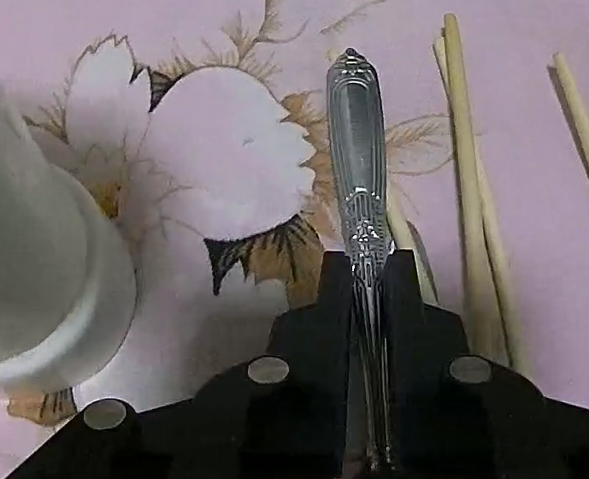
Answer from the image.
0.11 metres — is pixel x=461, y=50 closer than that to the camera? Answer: no
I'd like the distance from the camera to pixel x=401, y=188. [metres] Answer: 0.129
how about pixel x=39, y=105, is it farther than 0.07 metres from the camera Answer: yes
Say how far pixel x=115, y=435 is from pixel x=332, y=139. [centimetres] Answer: 8.8
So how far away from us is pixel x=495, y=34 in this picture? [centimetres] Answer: 14.7
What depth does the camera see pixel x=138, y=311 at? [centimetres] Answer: 11.5
